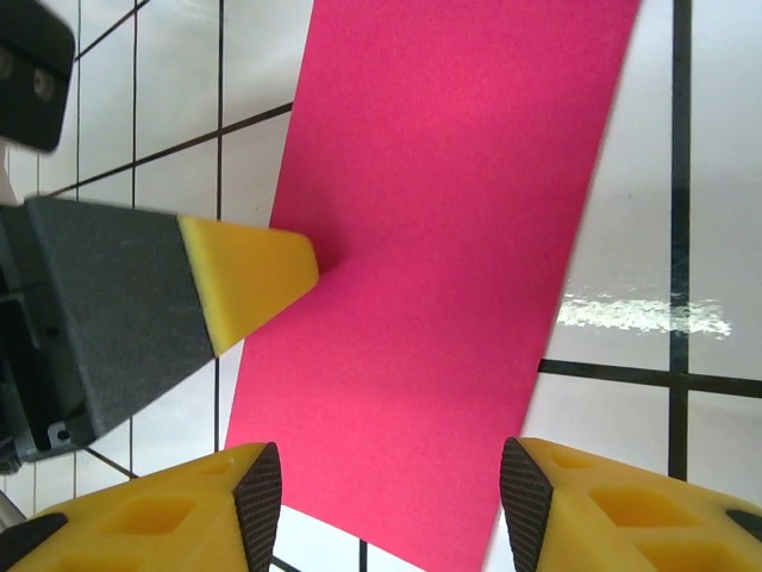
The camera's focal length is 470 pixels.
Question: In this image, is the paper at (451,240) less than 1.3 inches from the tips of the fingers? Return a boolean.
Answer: false

